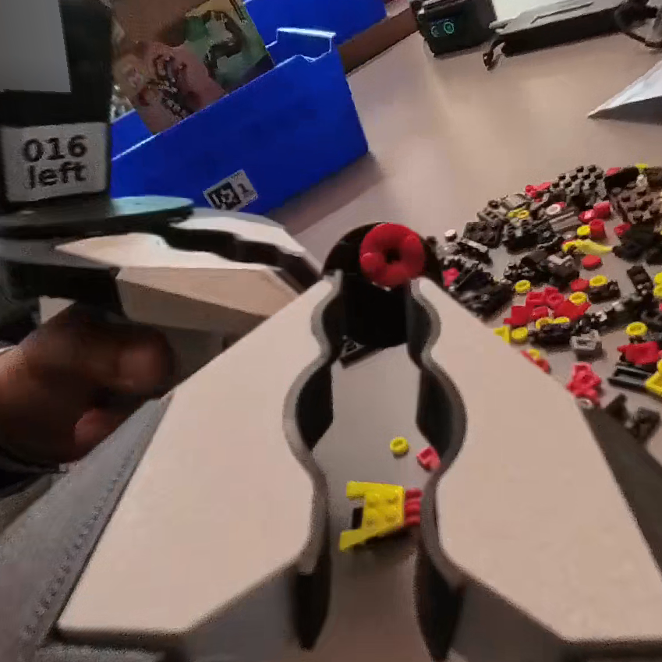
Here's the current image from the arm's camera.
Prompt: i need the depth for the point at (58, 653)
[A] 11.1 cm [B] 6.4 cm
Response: B

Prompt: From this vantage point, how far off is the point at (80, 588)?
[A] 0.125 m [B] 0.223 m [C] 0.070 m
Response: C

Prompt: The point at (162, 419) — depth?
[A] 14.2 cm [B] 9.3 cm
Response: B

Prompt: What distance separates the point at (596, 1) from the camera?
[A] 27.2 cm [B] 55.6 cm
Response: B

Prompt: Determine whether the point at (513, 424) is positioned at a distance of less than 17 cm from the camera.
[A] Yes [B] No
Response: A

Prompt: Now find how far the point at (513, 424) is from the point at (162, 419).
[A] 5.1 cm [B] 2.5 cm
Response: A

